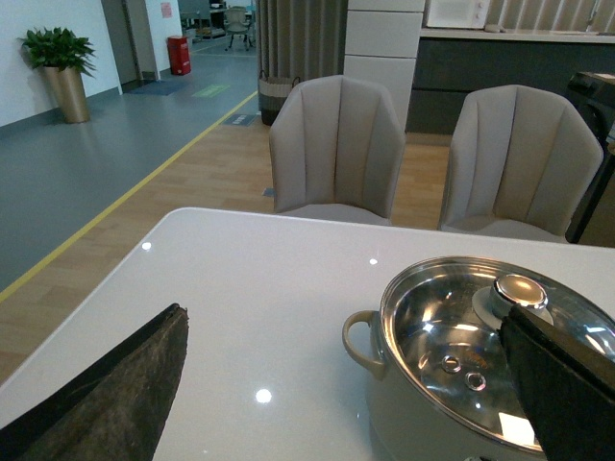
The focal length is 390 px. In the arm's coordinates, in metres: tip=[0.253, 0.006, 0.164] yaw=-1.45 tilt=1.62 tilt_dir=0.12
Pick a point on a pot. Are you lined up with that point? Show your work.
Pot: pixel (424, 402)
Spot straight below the gripper: below the picture
Gap right in the picture ≈ 0.095 m
Gap up in the picture ≈ 0.136 m
Picture right, in the arm's axes = (cos(yaw), sin(yaw)) = (cos(-1.45), sin(-1.45)) = (0.121, -0.993)
Picture up, in the arm's axes = (-sin(yaw), cos(yaw)) = (0.993, 0.121)
Move = gap right × picture right + gap up × picture up = 0.095 × (0.121, -0.993) + 0.136 × (0.993, 0.121) = (0.147, -0.078) m
Goal = tip + move = (0.253, 0.006) + (0.147, -0.078) = (0.400, -0.072) m
Distance to move = √(0.147² + (-0.078)²) = 0.166 m
Lined up (within 0.02 m)? 0.166 ≥ 0.02, so no
